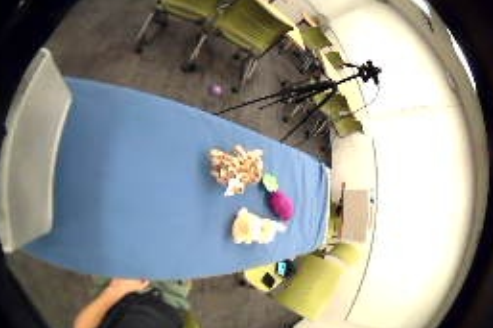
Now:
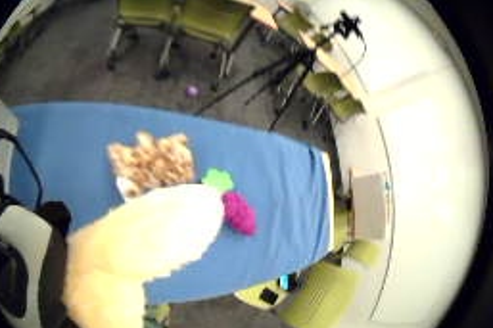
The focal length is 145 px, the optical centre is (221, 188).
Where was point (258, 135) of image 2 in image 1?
[291, 152]
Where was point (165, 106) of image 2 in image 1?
[190, 100]
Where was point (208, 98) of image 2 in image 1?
[230, 100]
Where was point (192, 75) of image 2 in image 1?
[217, 74]
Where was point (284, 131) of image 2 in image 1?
[290, 138]
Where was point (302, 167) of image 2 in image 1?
[314, 178]
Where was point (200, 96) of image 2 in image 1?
[223, 97]
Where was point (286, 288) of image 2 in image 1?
[283, 274]
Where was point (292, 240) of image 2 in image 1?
[302, 231]
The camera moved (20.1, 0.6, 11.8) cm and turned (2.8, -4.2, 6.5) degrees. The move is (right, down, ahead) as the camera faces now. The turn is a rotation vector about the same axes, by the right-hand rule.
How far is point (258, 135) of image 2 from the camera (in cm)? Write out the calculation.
In image 1: (291, 152)
Lens distortion: too large to triangulate
Depth ~ 42.4 cm
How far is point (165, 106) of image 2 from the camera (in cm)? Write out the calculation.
In image 1: (190, 100)
Lens distortion: too large to triangulate
Depth ~ 104.5 cm
